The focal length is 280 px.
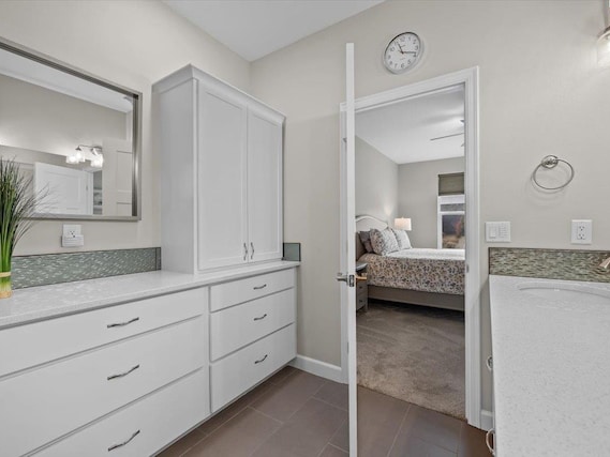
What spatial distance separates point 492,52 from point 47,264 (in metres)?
2.77

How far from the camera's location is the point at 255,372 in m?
2.02

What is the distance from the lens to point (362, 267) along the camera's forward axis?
4.00 metres

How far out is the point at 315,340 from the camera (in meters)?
2.40

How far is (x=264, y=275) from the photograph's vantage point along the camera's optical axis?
6.98ft

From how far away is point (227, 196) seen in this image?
6.67ft

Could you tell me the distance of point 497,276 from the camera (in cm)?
164

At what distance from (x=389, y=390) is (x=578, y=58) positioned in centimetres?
233

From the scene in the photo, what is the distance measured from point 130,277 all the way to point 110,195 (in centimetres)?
53

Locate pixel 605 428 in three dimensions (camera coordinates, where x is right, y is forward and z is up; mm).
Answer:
(458, 432, -306)

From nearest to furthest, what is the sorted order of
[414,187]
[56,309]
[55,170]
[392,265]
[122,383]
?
[56,309], [122,383], [55,170], [392,265], [414,187]

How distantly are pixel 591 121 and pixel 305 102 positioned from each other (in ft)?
6.14

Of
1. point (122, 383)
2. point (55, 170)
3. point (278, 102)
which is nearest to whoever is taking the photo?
point (122, 383)

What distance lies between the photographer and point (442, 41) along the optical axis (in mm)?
1861

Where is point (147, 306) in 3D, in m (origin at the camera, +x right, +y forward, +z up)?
(-0.78, 1.41, -0.39)

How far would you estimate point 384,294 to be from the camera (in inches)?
168

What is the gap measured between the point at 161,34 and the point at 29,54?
863 millimetres

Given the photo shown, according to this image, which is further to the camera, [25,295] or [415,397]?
[415,397]

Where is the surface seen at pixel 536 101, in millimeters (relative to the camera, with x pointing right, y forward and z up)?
(1295, 1584, 712)

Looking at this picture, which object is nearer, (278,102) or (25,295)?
(25,295)

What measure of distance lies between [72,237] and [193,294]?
2.42 ft

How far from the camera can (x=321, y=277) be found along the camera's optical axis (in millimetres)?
2384

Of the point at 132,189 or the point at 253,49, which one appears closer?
the point at 132,189
